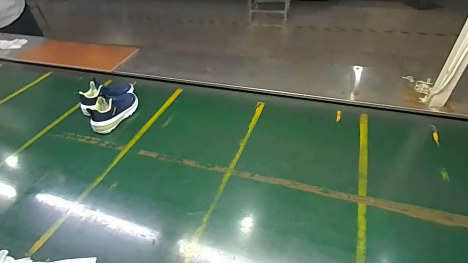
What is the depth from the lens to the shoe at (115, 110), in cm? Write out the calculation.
Edge pixels: (91, 128), (134, 93)
Actual span across the view: about 19.6 cm
Apparent span = sqrt((134 - 91)^2 + (128 - 93)^2) = 55 px
Focal length: about 270 px
Distance from the camera = focal length * actual span / apparent span = 270 * 19.6 / 55 = 96.2 cm
